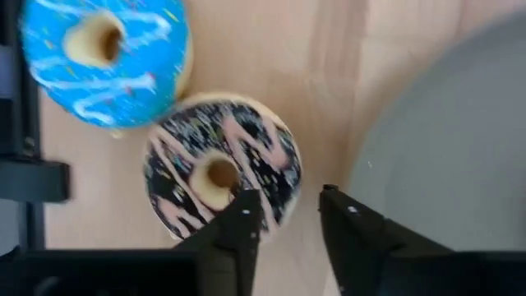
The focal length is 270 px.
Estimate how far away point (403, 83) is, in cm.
13.8
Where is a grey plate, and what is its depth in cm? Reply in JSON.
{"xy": [452, 123], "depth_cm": 13.5}
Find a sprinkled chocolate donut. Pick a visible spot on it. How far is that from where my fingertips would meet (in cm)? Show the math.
Where the fingertips would meet: at (290, 194), depth ~ 10.9 cm
Sprinkled chocolate donut: at (177, 178), depth ~ 13.1 cm
Ahead = object depth - fingertip depth = 13.1 - 10.9 = 2.2 cm
Right of the fingertips ~ -5.3 cm
Down from the fingertips ~ -0.4 cm
Straight-line distance = sqrt(ahead**2 + right**2 + down**2) = sqrt(2.2**2 + (-5.3)**2 + (-0.4)**2) = 5.8 cm
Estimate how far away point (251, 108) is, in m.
0.12
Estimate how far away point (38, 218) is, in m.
0.18
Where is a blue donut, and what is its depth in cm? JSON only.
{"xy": [140, 53], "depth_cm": 12.2}
